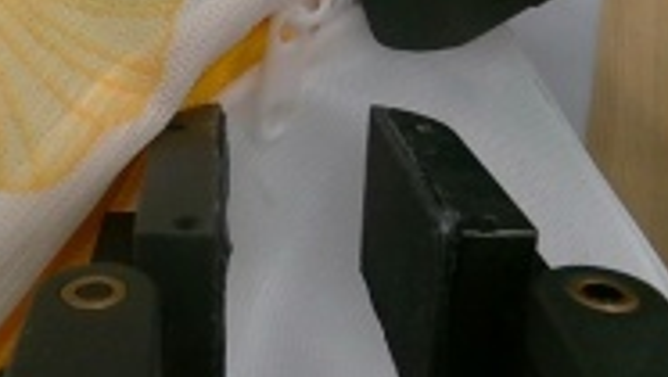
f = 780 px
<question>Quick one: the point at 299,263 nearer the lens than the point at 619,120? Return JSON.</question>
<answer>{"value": true}</answer>
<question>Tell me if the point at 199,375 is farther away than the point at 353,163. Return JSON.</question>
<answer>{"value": false}</answer>
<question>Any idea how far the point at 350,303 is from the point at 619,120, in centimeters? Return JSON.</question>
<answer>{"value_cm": 12.9}</answer>
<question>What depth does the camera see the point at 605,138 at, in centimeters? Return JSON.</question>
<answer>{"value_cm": 22.9}</answer>
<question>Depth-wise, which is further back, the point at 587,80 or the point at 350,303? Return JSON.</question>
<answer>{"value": "point at 587,80"}</answer>
